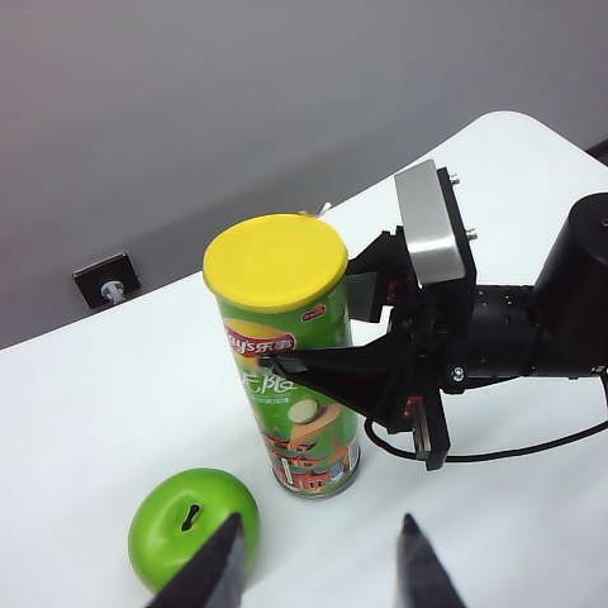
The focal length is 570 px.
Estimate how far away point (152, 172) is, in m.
0.85
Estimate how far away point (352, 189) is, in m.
1.14
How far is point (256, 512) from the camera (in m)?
0.38
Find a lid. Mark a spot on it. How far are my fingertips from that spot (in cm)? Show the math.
Where the fingertips would meet: pixel (320, 536), depth ~ 9.5 cm
Lid: pixel (271, 262), depth ~ 28.5 cm
Forward = object depth - fingertip depth = 28.5 - 9.5 = 19.0 cm
Right of the fingertips ~ -4.3 cm
Down from the fingertips ~ -5.9 cm
Distance = sqrt(forward**2 + right**2 + down**2) = sqrt(19.0**2 + (-4.3)**2 + (-5.9)**2) = 20.4 cm
